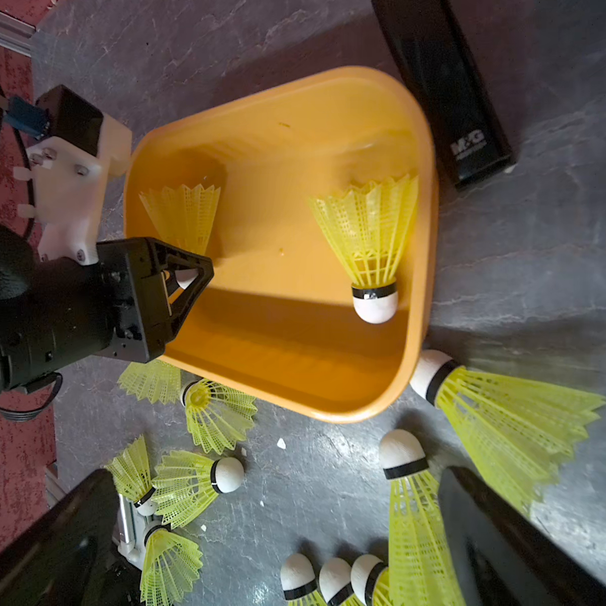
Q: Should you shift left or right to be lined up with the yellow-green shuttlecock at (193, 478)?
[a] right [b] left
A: [b]
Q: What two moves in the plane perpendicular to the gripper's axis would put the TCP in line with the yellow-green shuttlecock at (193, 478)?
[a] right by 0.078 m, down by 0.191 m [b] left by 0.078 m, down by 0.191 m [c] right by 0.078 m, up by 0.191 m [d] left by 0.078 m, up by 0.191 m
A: [b]
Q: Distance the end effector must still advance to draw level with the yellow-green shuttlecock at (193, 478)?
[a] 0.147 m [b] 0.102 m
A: [a]
